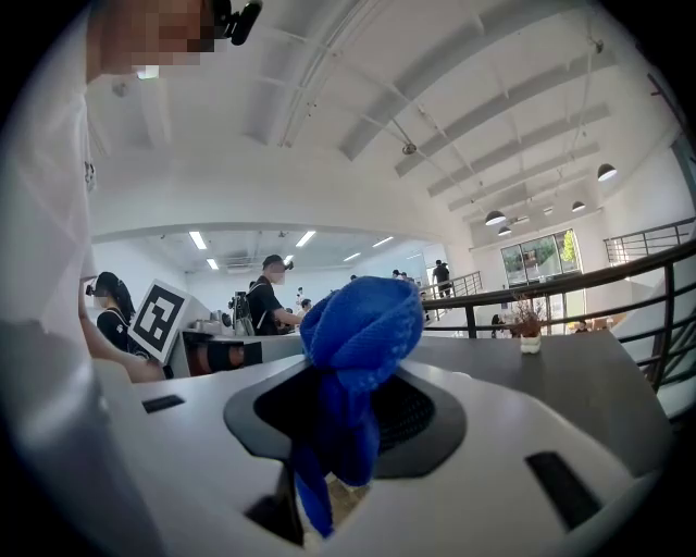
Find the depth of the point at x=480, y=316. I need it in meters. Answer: It's 4.749 meters away.
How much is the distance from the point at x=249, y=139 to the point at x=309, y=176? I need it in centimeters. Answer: Roughly 105.4 centimeters in a straight line.
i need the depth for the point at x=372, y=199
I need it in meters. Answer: Approximately 2.898 meters.
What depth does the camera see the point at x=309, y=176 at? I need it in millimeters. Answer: 2223 millimeters.
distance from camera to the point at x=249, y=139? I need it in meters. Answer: It's roughly 1.723 meters from the lens.
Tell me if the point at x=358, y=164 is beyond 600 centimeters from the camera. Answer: No.
